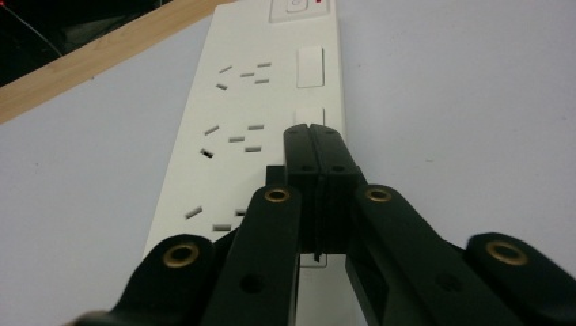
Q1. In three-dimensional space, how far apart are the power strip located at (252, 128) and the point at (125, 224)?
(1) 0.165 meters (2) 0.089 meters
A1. (2) 0.089 meters

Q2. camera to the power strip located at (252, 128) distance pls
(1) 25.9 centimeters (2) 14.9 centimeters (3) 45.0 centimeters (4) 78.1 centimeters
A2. (2) 14.9 centimeters

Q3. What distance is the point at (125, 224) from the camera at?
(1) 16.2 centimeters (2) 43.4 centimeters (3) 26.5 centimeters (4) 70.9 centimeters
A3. (1) 16.2 centimeters

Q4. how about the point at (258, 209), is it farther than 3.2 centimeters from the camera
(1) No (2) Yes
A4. (2) Yes

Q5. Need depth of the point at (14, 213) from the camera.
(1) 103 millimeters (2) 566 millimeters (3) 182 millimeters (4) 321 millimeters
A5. (3) 182 millimeters

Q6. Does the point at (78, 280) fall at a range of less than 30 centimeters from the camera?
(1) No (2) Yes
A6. (2) Yes

